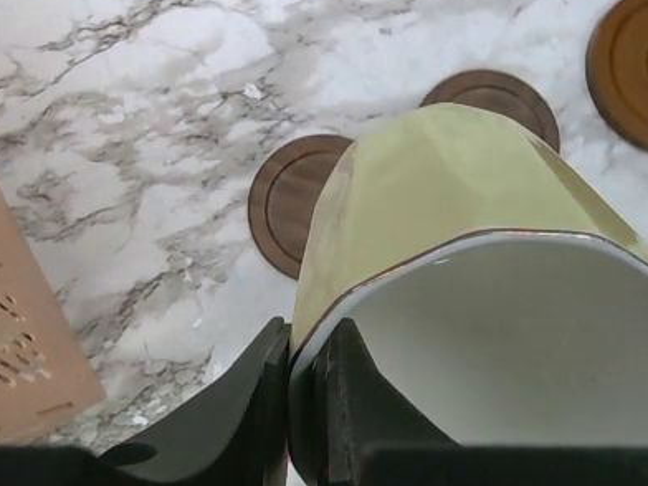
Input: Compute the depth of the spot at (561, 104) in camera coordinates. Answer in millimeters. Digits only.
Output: 397
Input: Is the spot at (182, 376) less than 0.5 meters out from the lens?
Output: yes
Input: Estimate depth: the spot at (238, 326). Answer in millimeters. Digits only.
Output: 380
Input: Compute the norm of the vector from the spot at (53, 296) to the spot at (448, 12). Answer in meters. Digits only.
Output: 0.295
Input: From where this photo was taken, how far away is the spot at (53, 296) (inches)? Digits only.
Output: 15.0
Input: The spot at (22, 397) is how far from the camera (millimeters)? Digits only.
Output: 285
